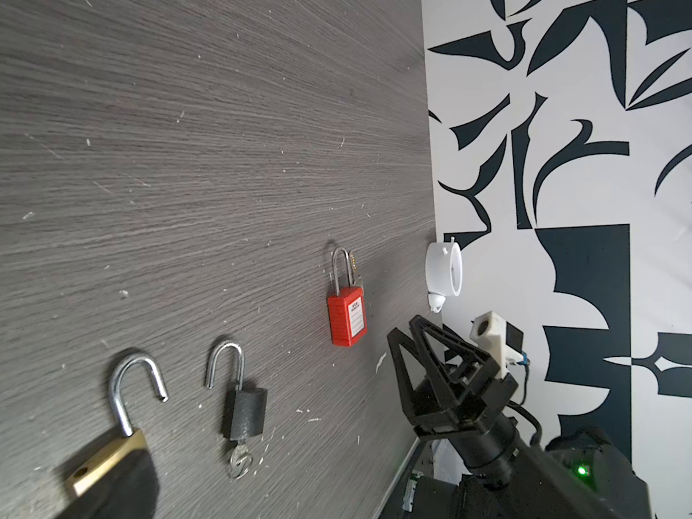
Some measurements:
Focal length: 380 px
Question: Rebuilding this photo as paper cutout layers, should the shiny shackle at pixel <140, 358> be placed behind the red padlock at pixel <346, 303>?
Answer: no

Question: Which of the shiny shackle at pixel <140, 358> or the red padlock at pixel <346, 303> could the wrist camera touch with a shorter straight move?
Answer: the shiny shackle

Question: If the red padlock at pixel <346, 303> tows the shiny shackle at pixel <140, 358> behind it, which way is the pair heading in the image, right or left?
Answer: right

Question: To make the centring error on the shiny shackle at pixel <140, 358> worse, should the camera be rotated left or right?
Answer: right

